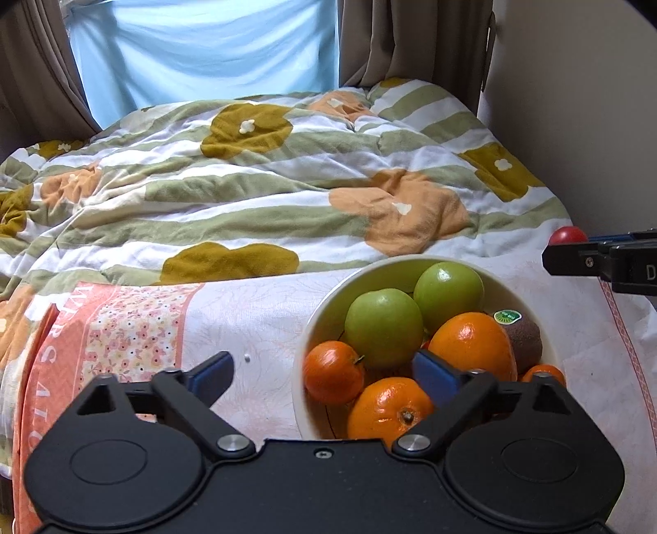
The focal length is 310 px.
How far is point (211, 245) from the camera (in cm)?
54.0
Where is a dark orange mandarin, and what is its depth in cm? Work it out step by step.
Position in the image: (334, 379)
Edge pixels: (302, 372), (364, 372)
Size in the image = 364 - 302 = 62 px
Actual size ~ 3.7 cm
Depth = focal length * actual size / size in the image = 310 * 3.7 / 62 = 18.5 cm
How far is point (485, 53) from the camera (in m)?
0.832
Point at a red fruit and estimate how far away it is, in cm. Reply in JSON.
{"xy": [566, 234], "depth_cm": 13.9}
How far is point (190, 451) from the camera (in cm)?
5.5
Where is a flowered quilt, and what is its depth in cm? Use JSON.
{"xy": [254, 186], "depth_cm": 62.7}
